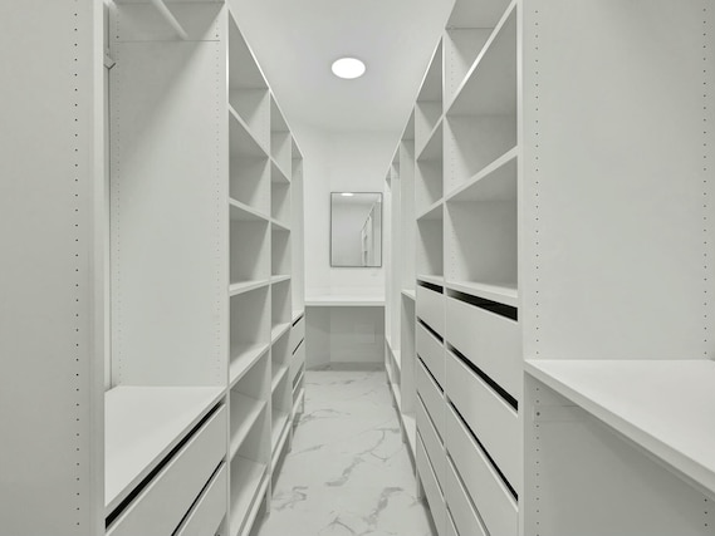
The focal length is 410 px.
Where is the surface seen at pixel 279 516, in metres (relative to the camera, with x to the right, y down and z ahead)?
(-0.37, 1.18, 1.96)

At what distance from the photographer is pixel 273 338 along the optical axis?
221cm

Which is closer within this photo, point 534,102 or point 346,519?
point 534,102

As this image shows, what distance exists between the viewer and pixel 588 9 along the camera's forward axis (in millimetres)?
871

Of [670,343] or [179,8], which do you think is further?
[179,8]

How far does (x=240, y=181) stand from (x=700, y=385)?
1.93m

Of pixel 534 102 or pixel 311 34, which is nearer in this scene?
pixel 534 102

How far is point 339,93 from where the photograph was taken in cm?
372

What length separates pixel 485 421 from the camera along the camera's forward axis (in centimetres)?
112

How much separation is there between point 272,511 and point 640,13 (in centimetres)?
228

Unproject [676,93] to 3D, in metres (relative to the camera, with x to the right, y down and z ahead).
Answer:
(0.66, -0.36, 0.87)

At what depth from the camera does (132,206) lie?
4.33 feet

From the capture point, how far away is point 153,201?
4.33 ft

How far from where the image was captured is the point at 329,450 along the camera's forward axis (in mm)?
2655

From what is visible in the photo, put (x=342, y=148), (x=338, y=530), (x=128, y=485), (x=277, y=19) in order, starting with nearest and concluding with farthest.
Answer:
(x=128, y=485), (x=338, y=530), (x=277, y=19), (x=342, y=148)

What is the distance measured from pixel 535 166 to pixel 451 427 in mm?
996

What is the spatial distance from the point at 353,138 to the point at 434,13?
7.25 ft

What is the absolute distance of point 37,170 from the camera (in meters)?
0.63

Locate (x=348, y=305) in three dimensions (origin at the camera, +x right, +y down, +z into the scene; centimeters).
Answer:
(-9, 39, 423)

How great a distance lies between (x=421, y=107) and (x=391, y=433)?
2145 mm

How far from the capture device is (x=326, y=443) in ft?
9.01

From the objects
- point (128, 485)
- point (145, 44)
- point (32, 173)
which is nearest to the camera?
point (32, 173)

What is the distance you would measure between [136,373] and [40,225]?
84 centimetres
